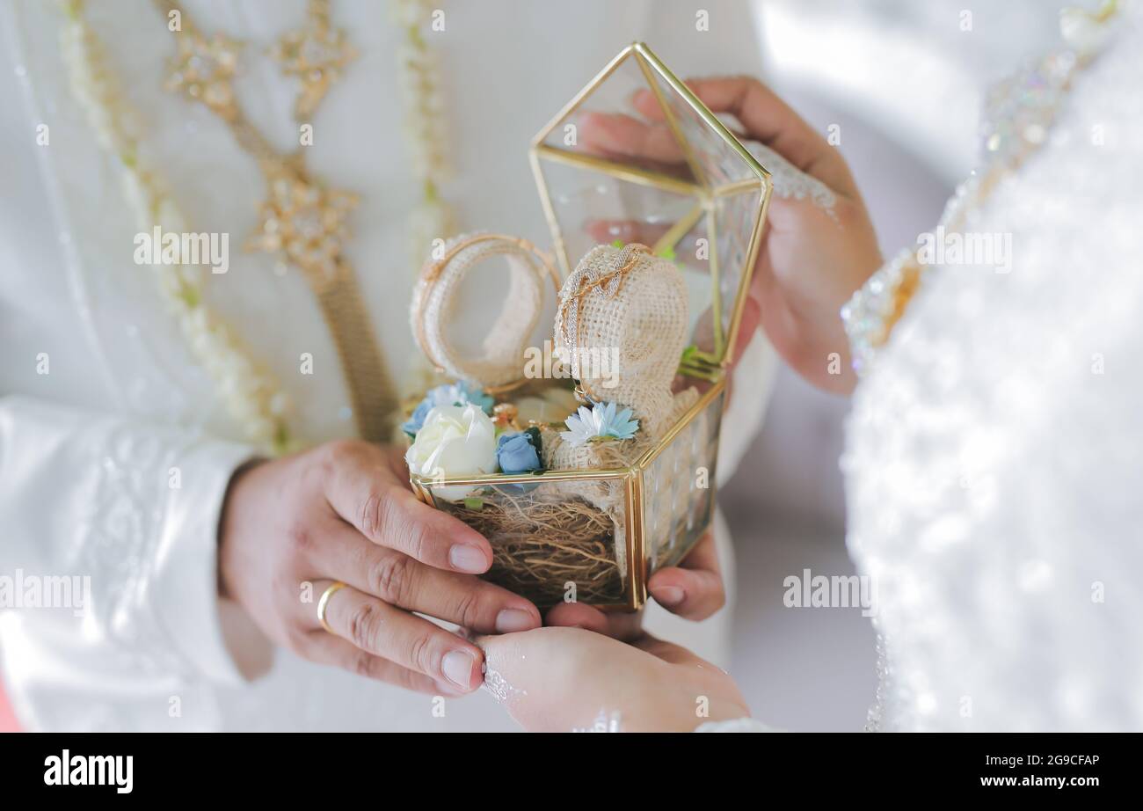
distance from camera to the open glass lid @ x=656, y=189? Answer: It's roughly 50.6 cm from the lens.
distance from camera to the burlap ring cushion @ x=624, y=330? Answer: It's roughly 38.1 cm from the lens.
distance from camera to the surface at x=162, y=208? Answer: It's roughly 52.3 cm from the lens.
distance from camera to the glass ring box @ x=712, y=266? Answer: It's roughly 47.7 cm from the lens.
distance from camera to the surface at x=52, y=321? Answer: It's roughly 54.6 cm from the lens.
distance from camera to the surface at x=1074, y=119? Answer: It's roughly 29.4 cm from the lens.
